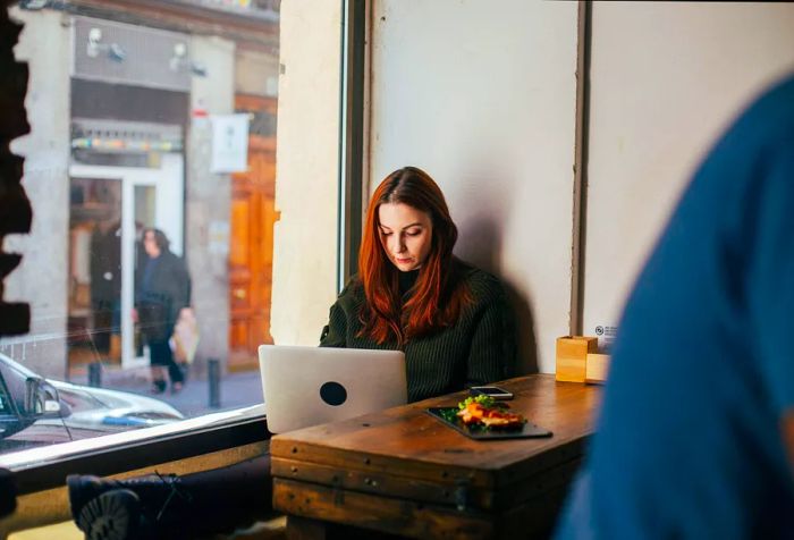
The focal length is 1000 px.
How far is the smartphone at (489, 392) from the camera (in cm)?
274.4
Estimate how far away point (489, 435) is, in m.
2.215
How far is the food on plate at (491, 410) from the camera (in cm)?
229.9
